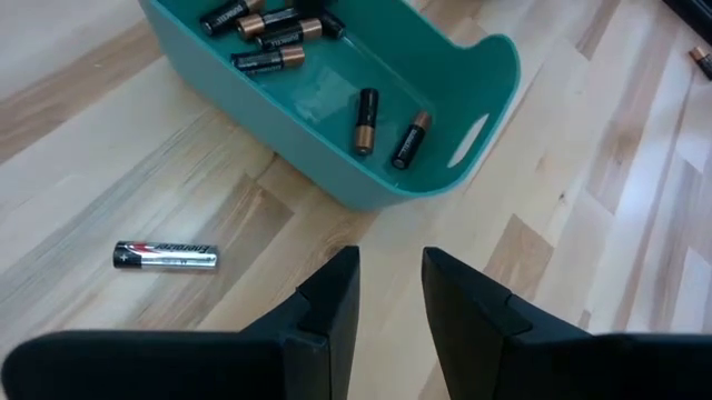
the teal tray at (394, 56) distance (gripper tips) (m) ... 0.205
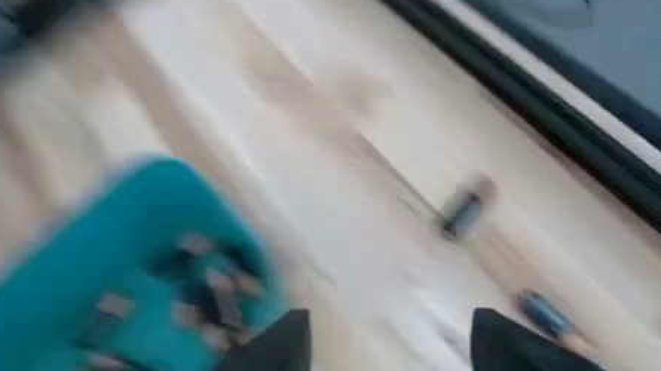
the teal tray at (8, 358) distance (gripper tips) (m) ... 0.326
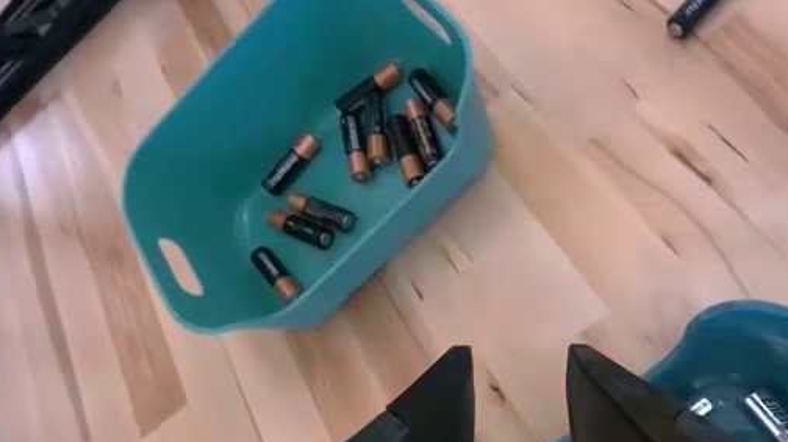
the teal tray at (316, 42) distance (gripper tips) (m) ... 0.286
